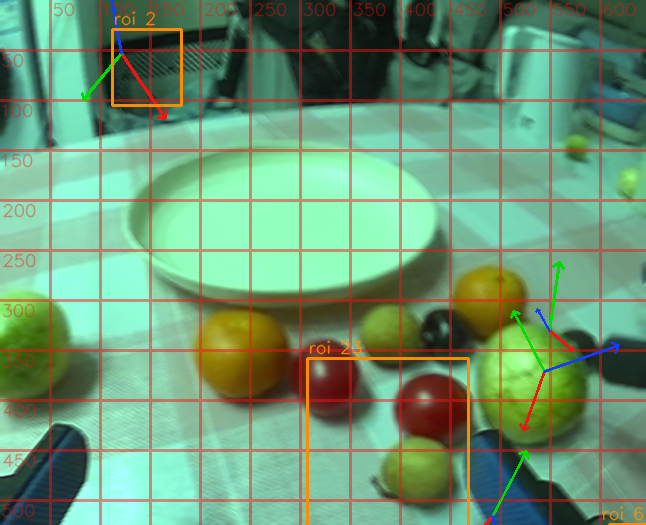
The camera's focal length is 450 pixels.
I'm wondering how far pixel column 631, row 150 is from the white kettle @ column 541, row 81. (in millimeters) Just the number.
373
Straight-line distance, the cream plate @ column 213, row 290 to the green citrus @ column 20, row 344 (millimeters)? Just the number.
98
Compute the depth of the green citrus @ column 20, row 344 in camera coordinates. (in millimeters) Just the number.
154
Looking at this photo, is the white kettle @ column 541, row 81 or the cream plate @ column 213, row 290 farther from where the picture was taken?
white kettle
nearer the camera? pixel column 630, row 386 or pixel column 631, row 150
pixel column 630, row 386
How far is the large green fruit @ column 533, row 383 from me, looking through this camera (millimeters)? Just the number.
150
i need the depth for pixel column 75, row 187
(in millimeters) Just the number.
355
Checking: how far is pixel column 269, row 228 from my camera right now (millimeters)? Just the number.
297
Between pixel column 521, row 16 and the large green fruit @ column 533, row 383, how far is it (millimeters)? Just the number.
1962
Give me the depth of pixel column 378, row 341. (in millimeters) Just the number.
199
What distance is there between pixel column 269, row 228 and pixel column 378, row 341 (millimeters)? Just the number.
129
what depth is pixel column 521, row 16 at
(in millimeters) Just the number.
1579
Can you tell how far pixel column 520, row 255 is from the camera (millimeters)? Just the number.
298
